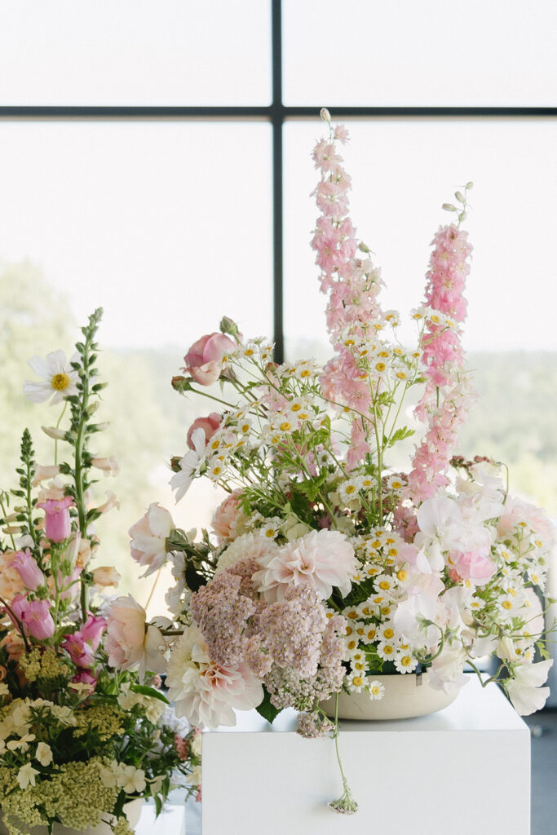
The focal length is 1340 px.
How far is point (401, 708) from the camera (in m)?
1.47
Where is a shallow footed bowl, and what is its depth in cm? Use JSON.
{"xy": [392, 699], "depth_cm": 145.7}
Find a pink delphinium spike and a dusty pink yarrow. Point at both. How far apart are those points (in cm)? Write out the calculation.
Pink delphinium spike: at (443, 364), depth ≈ 147.1 cm
Dusty pink yarrow: at (223, 617), depth ≈ 134.6 cm
Difference across the image ≈ 35.1 cm
Depth difference = 147.1 - 134.6 = 12.5 cm
Distance = √(difference across the image² + depth difference²) = √(35.1² + 12.5²) = 37.3 cm
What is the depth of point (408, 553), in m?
1.38
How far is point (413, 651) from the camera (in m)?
1.36
